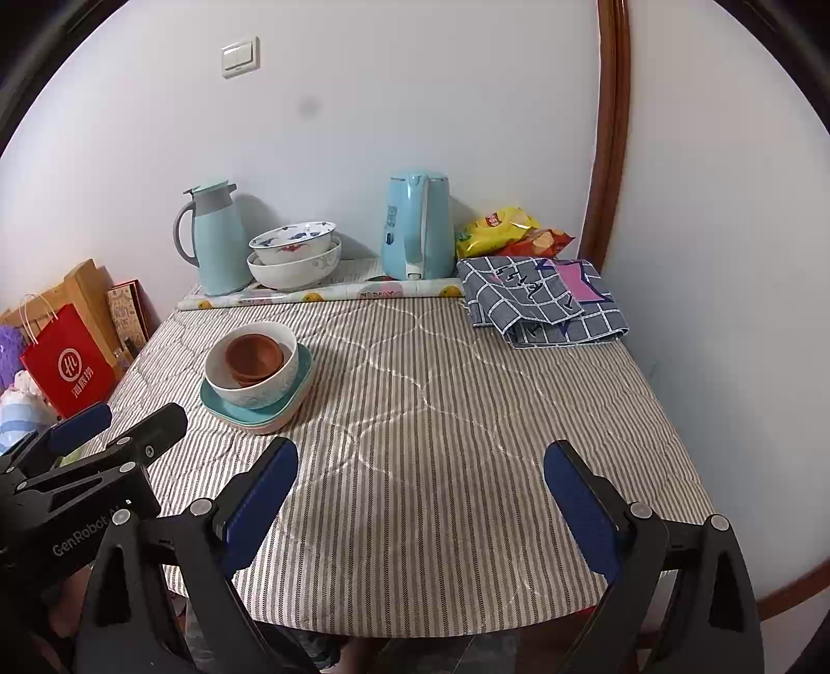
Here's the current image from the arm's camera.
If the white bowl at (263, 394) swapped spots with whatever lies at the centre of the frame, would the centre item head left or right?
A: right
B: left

B

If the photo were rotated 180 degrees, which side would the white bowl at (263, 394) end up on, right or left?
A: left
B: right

B

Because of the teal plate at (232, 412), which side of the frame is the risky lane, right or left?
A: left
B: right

A

